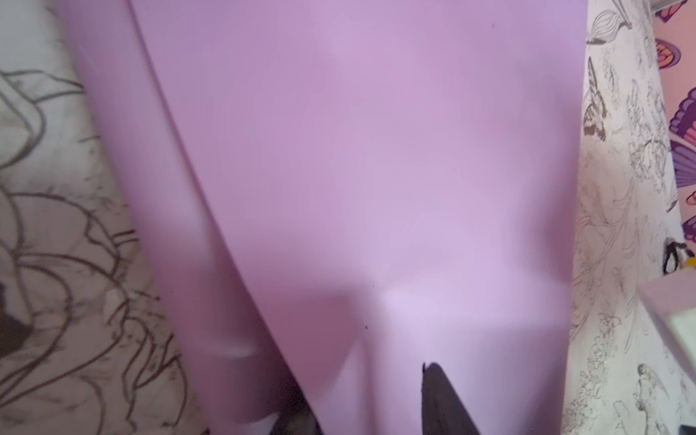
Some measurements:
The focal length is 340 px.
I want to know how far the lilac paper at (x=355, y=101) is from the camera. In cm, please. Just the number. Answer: 10.4
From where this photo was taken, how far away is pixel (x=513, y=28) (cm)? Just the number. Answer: 14.7
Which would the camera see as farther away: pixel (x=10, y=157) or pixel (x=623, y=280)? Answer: pixel (x=623, y=280)
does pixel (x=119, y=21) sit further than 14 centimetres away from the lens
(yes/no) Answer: No
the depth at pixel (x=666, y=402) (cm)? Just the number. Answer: 34.1
